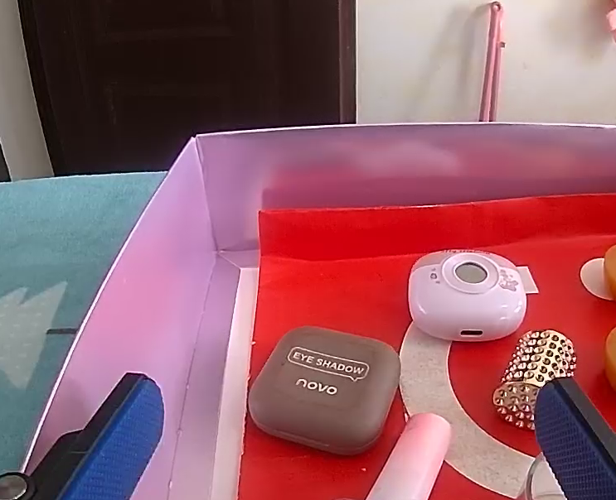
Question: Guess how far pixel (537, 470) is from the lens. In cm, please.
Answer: 15.0 cm, roughly.

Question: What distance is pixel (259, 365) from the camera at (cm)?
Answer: Somewhere near 20.5 cm.

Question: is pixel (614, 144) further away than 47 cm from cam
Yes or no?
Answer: No.

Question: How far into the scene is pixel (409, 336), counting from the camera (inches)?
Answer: Depth: 8.4 in.

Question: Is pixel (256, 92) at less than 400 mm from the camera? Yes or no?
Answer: No.

